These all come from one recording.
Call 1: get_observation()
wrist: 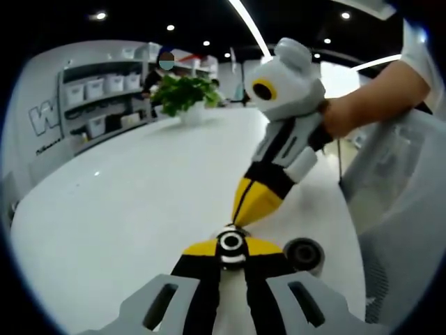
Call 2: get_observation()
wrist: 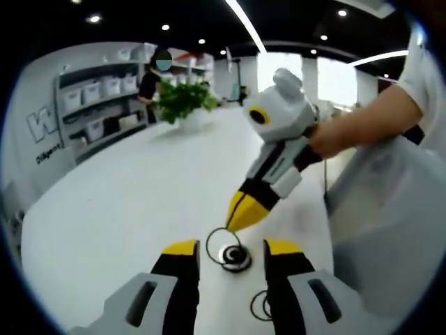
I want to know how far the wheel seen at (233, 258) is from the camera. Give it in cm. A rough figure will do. 16 cm.
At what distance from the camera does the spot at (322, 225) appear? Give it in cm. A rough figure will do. 21 cm.
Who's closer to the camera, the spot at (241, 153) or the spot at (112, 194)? The spot at (112, 194).
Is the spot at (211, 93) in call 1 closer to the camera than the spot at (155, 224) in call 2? Nope.
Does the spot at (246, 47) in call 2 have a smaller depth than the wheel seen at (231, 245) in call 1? Nope.
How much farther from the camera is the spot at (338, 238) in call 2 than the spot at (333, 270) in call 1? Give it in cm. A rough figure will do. 10 cm.
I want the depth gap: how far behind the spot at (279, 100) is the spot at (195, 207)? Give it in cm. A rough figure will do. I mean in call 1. 7 cm.
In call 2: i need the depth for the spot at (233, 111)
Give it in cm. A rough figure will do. 144 cm.
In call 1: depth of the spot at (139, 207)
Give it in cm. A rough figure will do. 19 cm.
